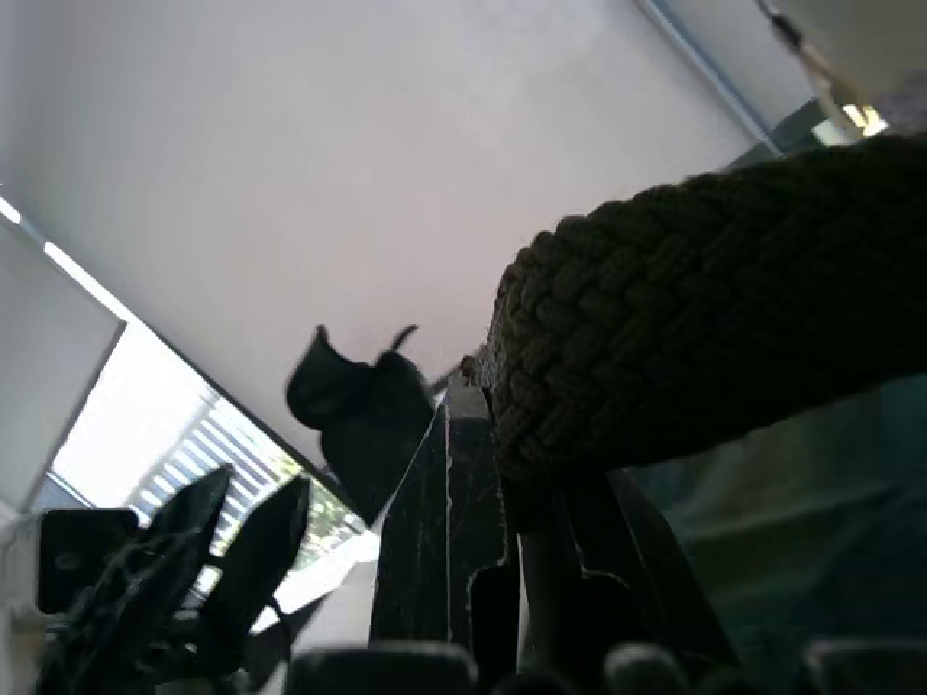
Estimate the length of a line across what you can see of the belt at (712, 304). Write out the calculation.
Physical span ≈ 3.1 cm
Opposite edges: (685, 181), (742, 434)
Apparent span = √((742 - 685)² + (434 - 181)²) = 259 px
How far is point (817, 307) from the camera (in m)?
0.061
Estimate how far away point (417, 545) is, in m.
0.061
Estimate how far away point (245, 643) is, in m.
0.212
